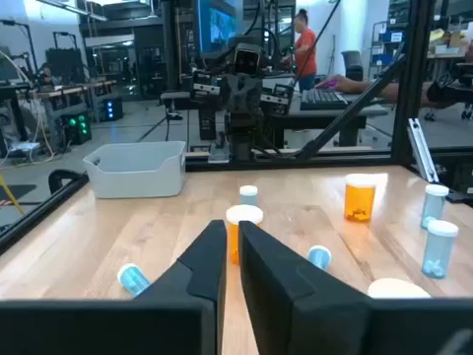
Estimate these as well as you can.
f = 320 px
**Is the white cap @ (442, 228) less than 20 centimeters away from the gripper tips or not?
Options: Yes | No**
No

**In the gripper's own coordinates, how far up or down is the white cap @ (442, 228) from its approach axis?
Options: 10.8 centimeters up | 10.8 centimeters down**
10.8 centimeters down

